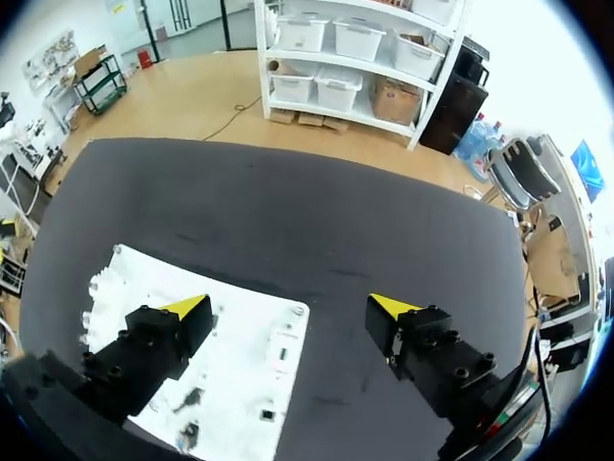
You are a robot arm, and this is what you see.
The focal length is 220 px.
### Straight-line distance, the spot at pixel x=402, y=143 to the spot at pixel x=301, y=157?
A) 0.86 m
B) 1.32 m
B

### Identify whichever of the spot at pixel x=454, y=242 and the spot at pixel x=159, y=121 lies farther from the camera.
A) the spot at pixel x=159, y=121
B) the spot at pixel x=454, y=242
A

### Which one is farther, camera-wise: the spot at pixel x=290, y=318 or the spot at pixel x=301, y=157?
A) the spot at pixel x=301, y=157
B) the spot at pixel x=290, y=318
A

